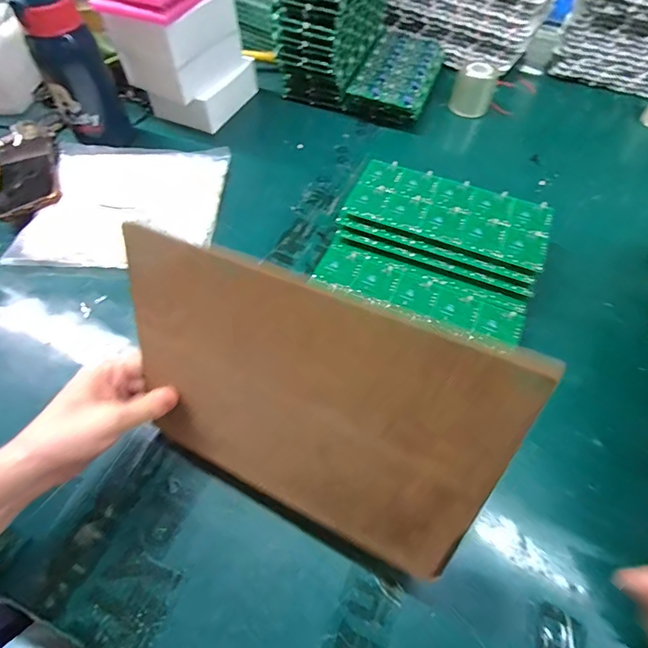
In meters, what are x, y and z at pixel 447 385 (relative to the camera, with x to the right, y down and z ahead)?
(0.061, 0.030, 0.199)

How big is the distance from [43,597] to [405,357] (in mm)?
329

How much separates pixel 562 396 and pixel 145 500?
0.398 m

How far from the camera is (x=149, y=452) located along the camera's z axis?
14.09 inches

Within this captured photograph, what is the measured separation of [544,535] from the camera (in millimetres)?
333

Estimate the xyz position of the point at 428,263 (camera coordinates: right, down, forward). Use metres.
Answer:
(0.118, -0.068, 0.450)

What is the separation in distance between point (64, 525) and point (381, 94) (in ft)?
2.136

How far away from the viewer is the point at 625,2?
1.964 ft

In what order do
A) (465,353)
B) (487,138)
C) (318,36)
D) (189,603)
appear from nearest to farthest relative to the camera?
(465,353), (189,603), (318,36), (487,138)

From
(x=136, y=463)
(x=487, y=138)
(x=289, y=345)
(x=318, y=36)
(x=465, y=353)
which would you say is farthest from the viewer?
(x=487, y=138)

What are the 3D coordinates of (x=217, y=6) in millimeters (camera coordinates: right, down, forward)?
(-145, -433, 540)

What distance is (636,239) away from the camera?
19.71 inches

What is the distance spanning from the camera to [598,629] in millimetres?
298

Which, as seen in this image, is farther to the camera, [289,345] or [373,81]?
[373,81]

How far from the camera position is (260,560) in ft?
1.051

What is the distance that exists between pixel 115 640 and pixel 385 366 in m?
0.286

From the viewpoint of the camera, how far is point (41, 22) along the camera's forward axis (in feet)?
1.494

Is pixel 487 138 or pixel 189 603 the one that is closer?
pixel 189 603

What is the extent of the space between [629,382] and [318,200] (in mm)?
409

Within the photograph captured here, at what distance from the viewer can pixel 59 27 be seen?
472 millimetres

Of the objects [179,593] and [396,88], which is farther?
[396,88]

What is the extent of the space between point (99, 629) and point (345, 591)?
0.181 metres

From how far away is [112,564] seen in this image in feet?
1.025
